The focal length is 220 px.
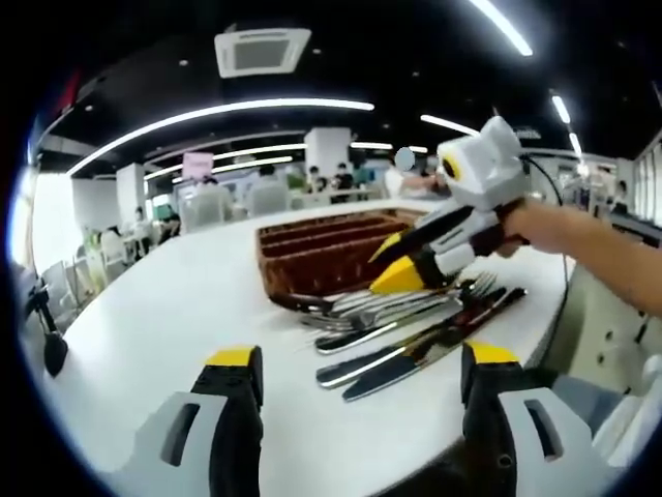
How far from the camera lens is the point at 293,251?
1.013 ft

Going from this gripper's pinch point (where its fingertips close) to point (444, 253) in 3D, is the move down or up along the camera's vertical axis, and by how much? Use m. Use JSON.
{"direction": "up", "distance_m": 0.052}

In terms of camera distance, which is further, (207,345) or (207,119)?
(207,119)

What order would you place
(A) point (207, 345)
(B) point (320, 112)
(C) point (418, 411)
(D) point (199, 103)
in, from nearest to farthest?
(C) point (418, 411) → (A) point (207, 345) → (D) point (199, 103) → (B) point (320, 112)

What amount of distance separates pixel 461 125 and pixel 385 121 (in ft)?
5.134

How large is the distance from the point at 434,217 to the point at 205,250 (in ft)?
1.853

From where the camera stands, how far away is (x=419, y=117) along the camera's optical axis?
347.0 cm

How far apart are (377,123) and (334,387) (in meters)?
4.441

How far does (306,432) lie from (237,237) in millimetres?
629

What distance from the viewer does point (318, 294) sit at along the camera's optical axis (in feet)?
0.806

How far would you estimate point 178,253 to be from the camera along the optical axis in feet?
1.646

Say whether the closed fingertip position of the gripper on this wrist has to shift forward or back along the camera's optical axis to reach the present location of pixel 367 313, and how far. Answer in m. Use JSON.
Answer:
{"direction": "forward", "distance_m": 0.076}

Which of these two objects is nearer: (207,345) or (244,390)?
(244,390)

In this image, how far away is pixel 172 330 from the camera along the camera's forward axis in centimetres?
17.1

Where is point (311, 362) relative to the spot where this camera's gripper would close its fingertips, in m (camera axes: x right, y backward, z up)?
(-0.025, -0.020, -0.027)

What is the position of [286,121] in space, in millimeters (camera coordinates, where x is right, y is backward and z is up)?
(-1163, -3374, 2446)

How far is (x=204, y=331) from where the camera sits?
176 mm

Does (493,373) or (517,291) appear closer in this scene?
(493,373)

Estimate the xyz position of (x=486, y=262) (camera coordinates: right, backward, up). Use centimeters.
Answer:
(20.7, -28.5, -1.1)

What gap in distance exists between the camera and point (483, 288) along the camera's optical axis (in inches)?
8.49

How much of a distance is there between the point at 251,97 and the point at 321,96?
1.095 m

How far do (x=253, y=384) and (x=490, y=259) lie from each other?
0.342m

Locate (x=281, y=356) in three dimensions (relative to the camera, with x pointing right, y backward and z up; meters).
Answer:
(-0.052, -0.150, -0.078)

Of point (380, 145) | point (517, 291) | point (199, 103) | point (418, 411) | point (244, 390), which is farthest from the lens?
point (380, 145)

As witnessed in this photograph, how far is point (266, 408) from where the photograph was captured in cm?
10.3

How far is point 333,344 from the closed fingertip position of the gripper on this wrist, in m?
0.043

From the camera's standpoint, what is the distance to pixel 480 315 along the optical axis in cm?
17.1
